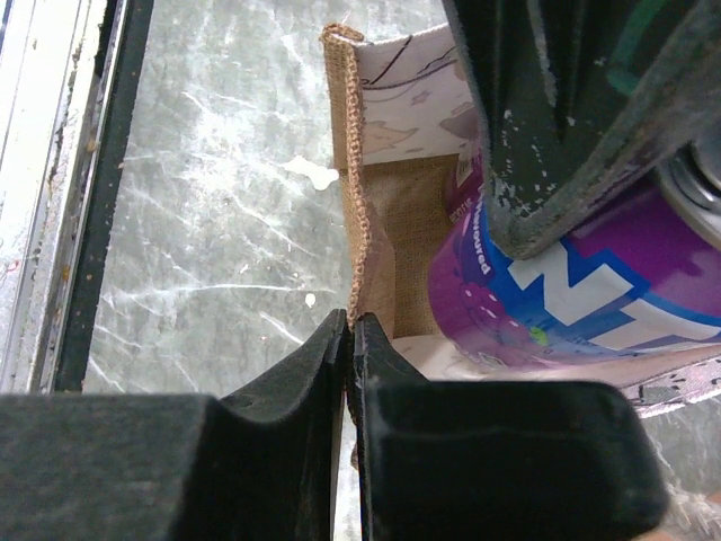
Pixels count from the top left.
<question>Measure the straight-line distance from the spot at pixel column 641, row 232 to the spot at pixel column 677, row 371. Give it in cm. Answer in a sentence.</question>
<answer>That's roughly 13.3 cm.</answer>
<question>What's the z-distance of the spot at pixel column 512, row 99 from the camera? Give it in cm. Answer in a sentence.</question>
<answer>The spot at pixel column 512, row 99 sits about 7.1 cm away.</answer>
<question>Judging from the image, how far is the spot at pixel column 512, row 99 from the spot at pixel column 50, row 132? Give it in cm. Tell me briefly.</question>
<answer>~32.4 cm</answer>
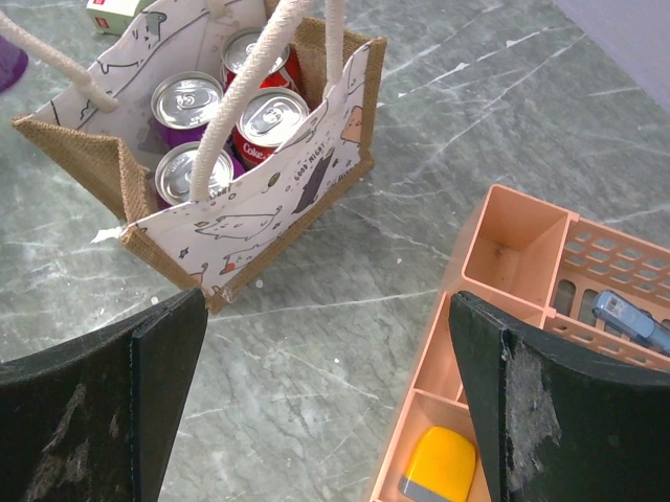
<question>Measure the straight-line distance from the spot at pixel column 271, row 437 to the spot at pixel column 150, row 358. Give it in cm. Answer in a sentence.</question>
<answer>That's roughly 26.3 cm.</answer>
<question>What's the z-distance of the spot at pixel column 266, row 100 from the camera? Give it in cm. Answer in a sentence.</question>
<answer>The spot at pixel column 266, row 100 sits about 30.9 cm away.</answer>
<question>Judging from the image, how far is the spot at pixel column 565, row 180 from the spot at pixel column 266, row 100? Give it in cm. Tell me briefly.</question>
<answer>~31.2 cm</answer>
